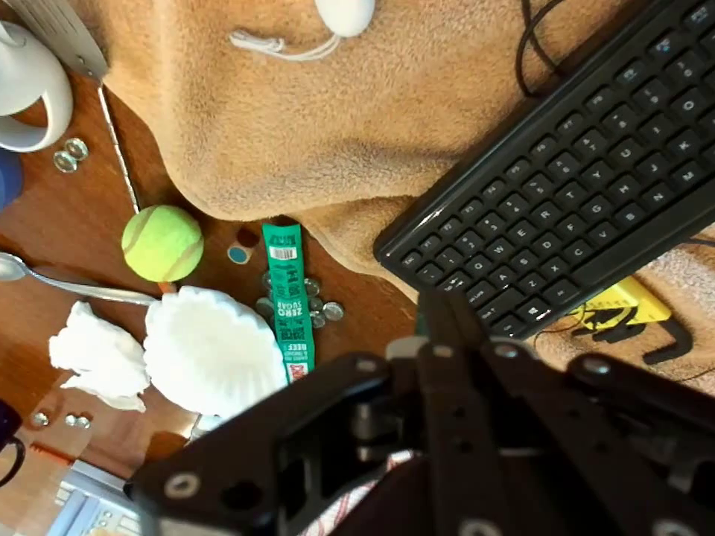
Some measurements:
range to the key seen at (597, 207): 34.3 cm
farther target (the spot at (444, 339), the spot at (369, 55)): the spot at (369, 55)
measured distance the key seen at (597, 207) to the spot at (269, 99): 22.5 cm
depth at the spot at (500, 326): 41.2 cm
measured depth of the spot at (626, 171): 32.9 cm
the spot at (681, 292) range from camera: 38.7 cm
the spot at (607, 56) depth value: 29.3 cm
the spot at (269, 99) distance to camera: 37.2 cm
